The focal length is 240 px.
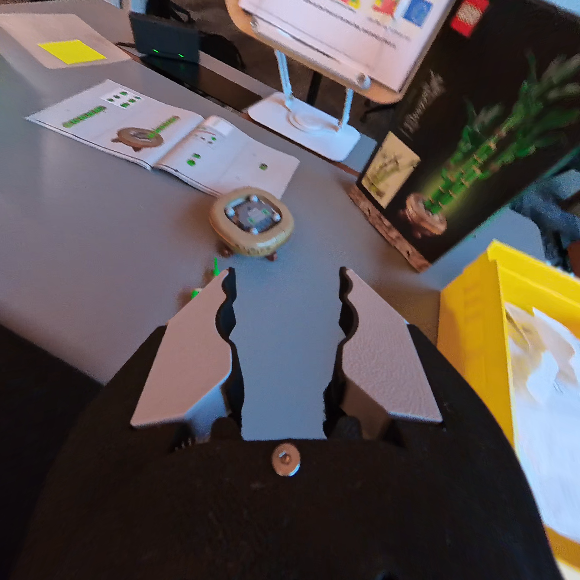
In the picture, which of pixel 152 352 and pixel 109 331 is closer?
pixel 152 352

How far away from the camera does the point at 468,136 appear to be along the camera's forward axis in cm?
27.5

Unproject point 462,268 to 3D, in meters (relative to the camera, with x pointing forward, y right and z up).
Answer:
(0.419, 0.296, 0.037)

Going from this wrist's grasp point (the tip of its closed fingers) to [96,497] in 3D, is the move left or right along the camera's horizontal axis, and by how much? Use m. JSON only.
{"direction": "left", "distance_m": 0.037}

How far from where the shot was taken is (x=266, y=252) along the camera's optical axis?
0.290 meters

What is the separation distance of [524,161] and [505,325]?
16.9cm

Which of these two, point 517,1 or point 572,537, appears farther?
point 517,1

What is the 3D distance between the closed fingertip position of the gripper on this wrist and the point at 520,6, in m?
0.321

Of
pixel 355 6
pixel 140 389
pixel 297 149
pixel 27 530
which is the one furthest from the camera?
pixel 297 149

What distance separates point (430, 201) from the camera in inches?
13.07

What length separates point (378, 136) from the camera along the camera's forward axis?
6.960 ft

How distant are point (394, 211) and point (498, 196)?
12.9 cm

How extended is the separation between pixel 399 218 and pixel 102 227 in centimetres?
40.9

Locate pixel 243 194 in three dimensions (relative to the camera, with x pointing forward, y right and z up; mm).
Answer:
(309, -59, 122)

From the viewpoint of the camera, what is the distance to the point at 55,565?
40mm

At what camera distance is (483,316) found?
0.861 feet

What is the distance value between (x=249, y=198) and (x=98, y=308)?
0.211 m

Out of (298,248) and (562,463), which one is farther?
(298,248)

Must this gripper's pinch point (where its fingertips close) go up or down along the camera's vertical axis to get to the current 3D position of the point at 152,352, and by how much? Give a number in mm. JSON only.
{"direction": "down", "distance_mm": 34}

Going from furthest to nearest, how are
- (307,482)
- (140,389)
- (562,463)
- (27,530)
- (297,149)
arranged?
1. (297,149)
2. (562,463)
3. (27,530)
4. (140,389)
5. (307,482)

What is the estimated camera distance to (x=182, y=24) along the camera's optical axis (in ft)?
1.685

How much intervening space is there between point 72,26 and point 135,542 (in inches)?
34.91

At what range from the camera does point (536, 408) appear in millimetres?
219

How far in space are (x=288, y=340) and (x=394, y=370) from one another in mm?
214

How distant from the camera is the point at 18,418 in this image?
181mm

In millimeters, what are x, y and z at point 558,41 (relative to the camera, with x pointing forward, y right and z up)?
(206, 227, 210)

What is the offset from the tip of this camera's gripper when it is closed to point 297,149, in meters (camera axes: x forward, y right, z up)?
(0.333, 0.017, 0.268)
